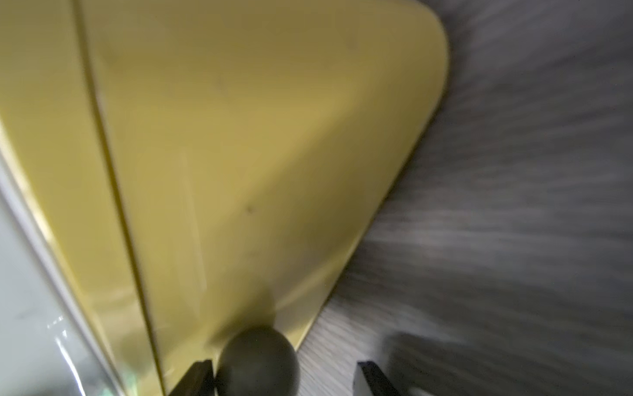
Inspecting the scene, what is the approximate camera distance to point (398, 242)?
79 mm

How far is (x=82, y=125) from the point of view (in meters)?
0.037

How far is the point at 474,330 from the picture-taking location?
65 mm

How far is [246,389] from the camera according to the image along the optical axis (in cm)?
7.8

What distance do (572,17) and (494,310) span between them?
0.155ft

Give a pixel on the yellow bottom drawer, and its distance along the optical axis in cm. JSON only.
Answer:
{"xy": [248, 124], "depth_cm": 4.5}

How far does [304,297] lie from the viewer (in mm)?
96

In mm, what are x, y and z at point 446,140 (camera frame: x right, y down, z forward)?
(27, -11, 65)

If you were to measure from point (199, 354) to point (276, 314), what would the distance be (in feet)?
0.085

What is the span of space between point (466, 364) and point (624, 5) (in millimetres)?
63

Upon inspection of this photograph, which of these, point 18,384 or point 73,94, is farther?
point 18,384

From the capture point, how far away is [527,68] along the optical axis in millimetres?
51

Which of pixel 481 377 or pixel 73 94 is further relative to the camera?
pixel 481 377

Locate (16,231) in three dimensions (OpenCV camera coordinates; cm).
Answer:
(-4.7, 0.5, 4.1)

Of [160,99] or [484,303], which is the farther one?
[484,303]

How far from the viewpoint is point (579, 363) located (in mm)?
51

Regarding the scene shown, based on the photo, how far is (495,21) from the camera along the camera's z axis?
0.054 m
